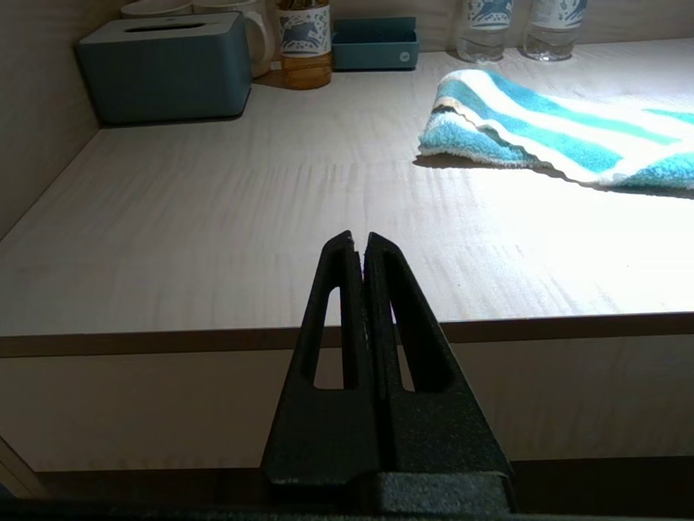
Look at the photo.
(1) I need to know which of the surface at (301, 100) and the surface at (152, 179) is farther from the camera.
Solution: the surface at (301, 100)
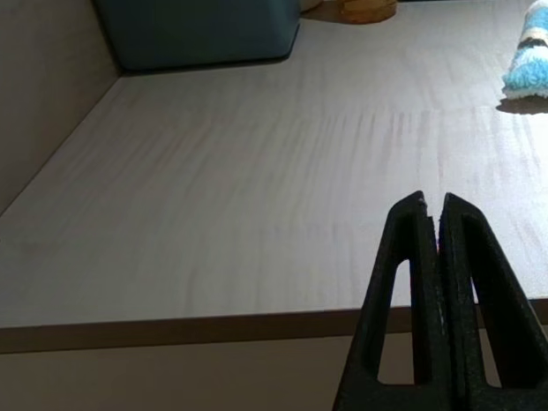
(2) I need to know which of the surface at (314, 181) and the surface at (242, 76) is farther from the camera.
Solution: the surface at (242, 76)
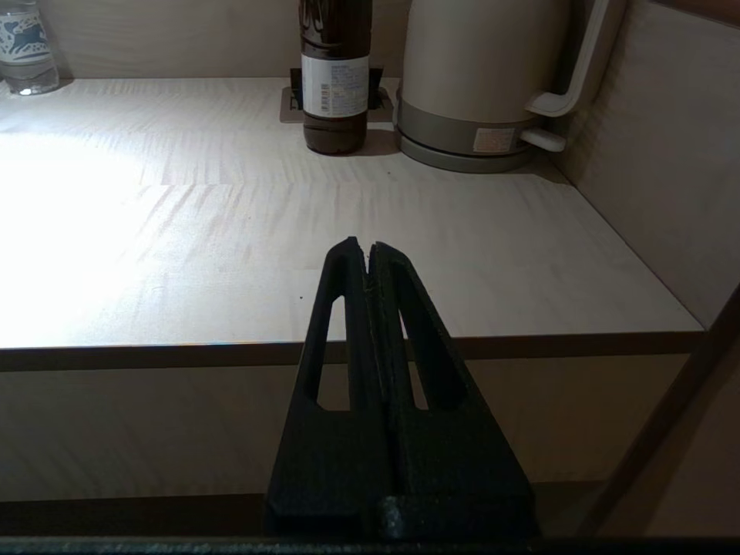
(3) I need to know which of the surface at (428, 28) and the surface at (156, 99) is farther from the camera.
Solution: the surface at (156, 99)
